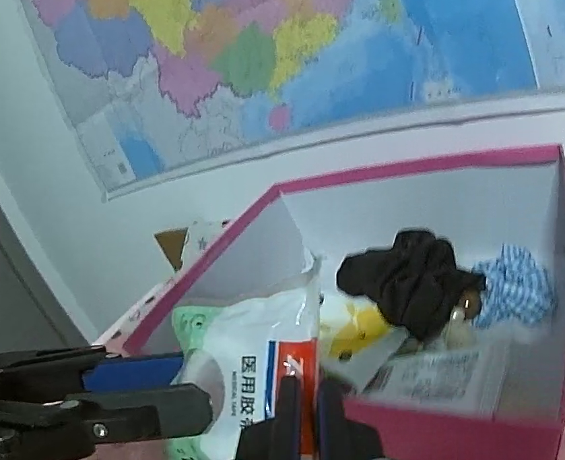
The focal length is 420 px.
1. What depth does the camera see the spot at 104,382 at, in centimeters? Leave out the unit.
17.5
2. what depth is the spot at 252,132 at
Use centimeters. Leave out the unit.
49.6
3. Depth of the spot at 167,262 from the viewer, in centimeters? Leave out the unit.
80.5
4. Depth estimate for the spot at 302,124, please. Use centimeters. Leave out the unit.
44.9
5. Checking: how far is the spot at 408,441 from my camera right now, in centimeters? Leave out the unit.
15.7
